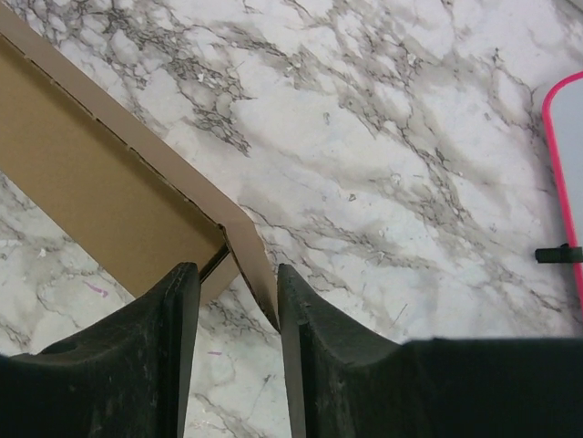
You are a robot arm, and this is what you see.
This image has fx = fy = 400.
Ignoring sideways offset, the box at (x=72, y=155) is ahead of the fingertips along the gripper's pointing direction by 5.9 cm.
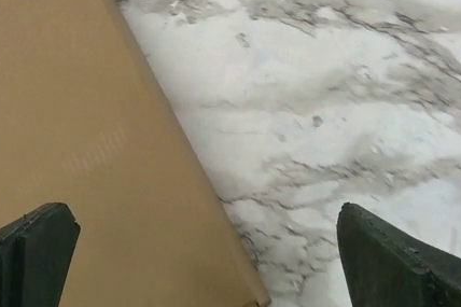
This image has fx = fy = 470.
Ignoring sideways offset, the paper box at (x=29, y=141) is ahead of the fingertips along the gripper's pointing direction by 10.1 cm.
